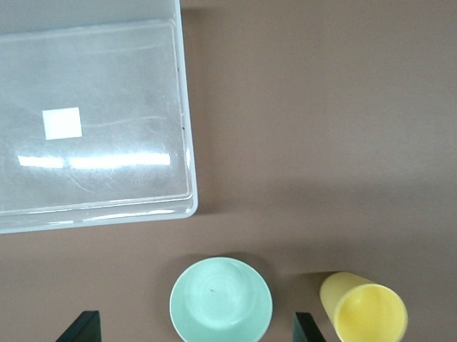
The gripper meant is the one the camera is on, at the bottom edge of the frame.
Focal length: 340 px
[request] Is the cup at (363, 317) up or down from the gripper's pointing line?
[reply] down
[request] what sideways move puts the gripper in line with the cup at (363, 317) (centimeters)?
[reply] right: 18.8 centimeters
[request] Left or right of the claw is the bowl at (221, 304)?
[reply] right
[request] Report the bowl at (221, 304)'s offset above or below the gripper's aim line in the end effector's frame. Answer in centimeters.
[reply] down: 8.8 centimeters
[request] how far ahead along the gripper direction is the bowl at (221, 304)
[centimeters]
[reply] 26.0 centimeters
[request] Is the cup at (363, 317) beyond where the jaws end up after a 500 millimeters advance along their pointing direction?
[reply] no
